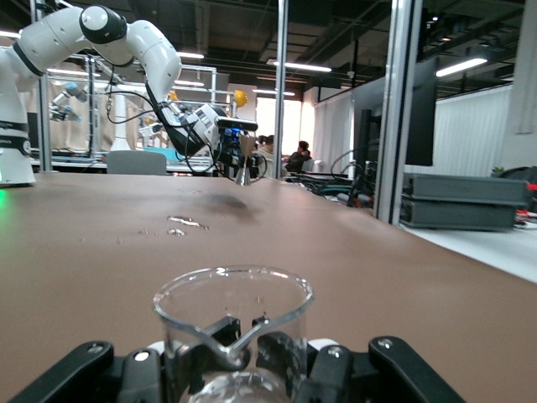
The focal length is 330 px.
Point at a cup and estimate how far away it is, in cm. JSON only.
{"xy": [233, 321], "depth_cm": 11.4}
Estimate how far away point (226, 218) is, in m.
0.677
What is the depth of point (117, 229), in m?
0.546
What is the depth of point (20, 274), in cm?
34.0
